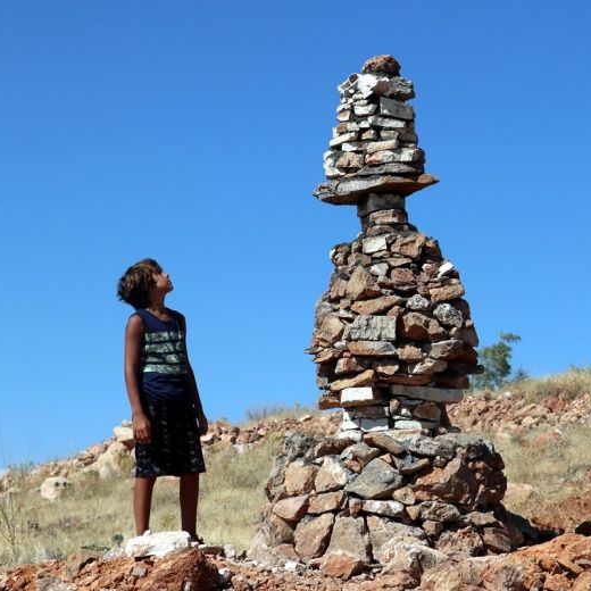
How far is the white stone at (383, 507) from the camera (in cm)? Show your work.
Edge pixels: (362, 506), (404, 509)
True size ≈ 30.9 cm
Apparent size = √((404 - 362)² + (509 - 506)²) = 42 px
Focal length ≈ 1110 px
Distance from the camera = focal length · true size / apparent size = 1110 · 30.9 / 42 = 816.6 cm
